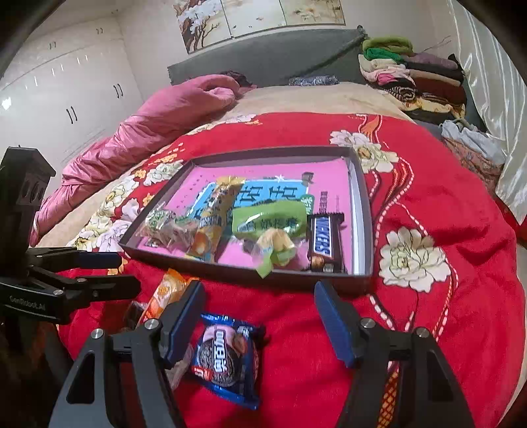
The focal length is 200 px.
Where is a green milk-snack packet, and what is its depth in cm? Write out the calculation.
Location: (284, 214)
Edge pixels: (232, 223), (306, 217)
Size in the image = √((306 − 232)² + (223 − 217)²) = 74 px
True size ≈ 7.6 cm
Depth = focal length × true size / size in the image = 200 × 7.6 / 74 = 20.5 cm
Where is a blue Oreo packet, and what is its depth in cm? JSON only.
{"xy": [226, 361], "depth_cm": 12.6}
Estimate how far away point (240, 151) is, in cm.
34.0
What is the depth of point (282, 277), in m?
0.157
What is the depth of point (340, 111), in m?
0.573
